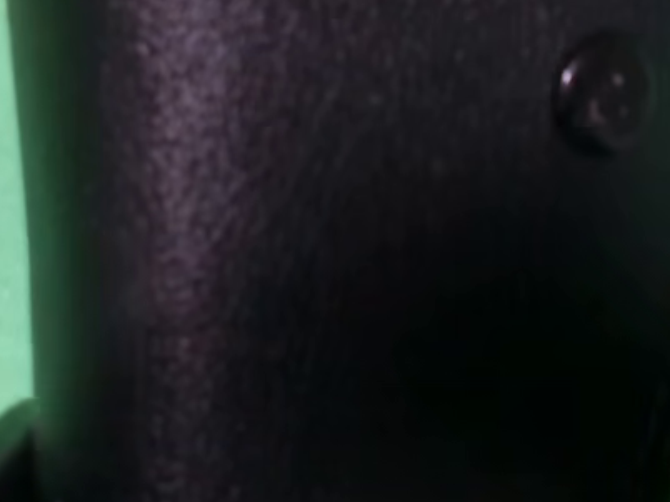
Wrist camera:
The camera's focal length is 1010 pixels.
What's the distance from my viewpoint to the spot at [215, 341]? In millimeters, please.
75 mm.

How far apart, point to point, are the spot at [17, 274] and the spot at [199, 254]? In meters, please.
It's about 0.054 m.

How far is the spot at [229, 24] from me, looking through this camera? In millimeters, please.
69 mm.

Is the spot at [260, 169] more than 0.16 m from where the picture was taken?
nope

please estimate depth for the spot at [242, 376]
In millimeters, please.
It's roughly 76 mm from the lens.

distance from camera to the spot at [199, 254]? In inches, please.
Around 2.9 in.

